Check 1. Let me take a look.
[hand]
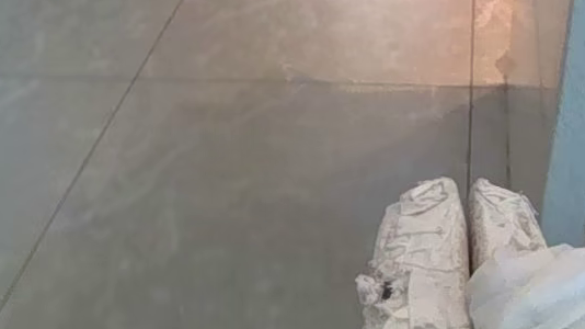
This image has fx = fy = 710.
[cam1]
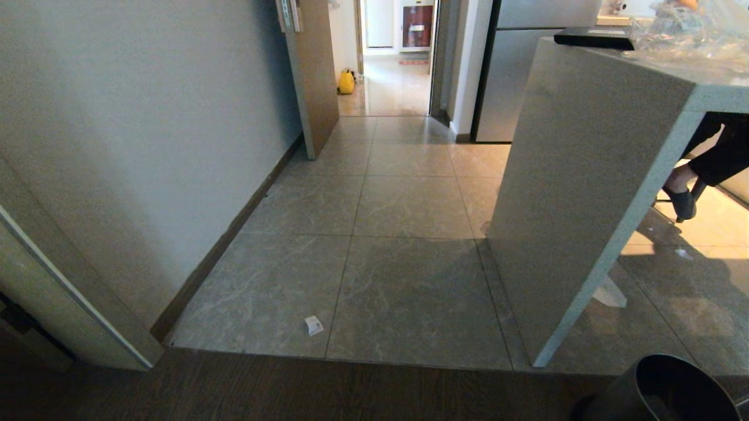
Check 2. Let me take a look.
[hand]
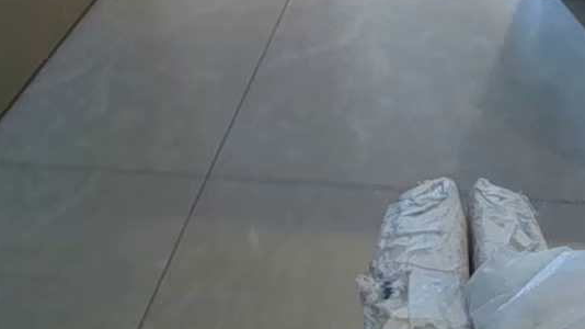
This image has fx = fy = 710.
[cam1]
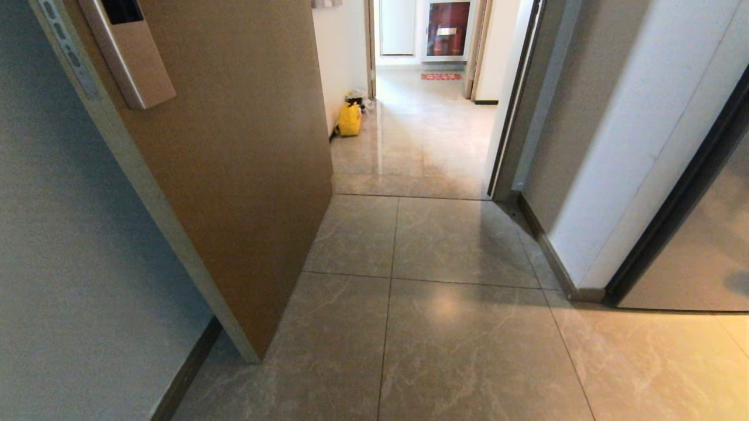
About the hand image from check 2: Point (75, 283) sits 1.02 m from the camera.
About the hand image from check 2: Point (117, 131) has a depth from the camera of 1.27 m.
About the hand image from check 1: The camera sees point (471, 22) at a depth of 1.42 m.
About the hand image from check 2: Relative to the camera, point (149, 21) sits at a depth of 1.54 m.
